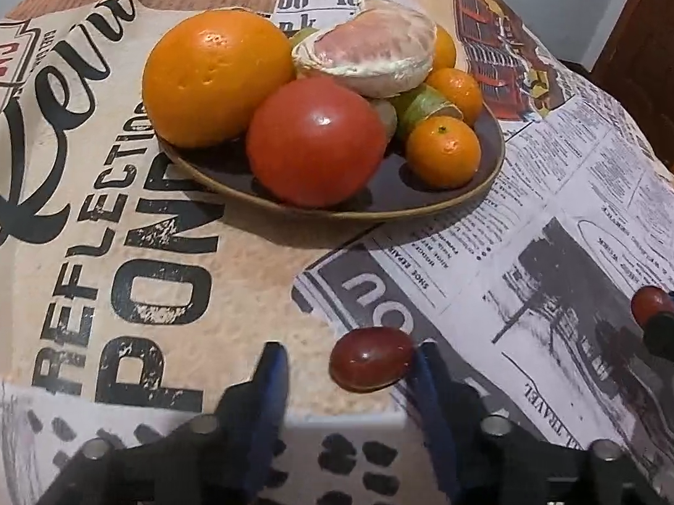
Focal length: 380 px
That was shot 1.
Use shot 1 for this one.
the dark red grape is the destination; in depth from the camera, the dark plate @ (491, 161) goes closer
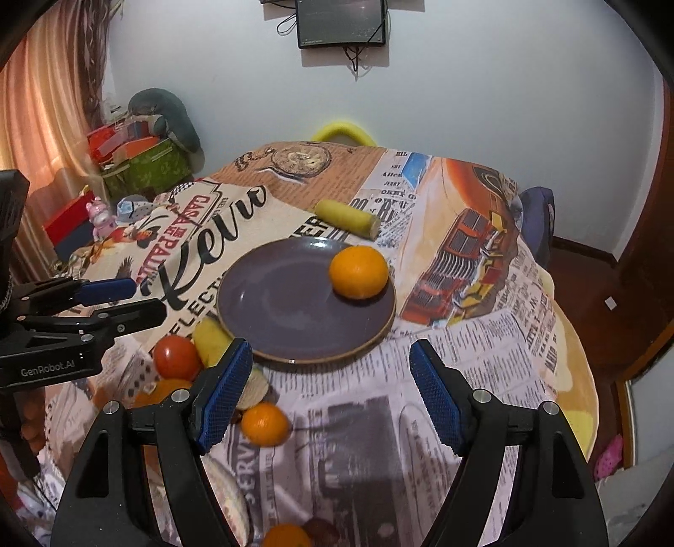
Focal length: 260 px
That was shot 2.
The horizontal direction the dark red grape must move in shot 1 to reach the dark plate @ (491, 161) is right.
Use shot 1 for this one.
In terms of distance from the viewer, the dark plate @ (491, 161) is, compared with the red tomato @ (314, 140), farther.
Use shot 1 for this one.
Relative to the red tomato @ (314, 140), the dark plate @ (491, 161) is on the right in the image.
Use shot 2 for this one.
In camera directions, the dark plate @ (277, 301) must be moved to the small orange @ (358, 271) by 8.9 centimetres right, 3.3 centimetres up and 1.9 centimetres back.
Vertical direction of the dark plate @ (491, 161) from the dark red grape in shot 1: up
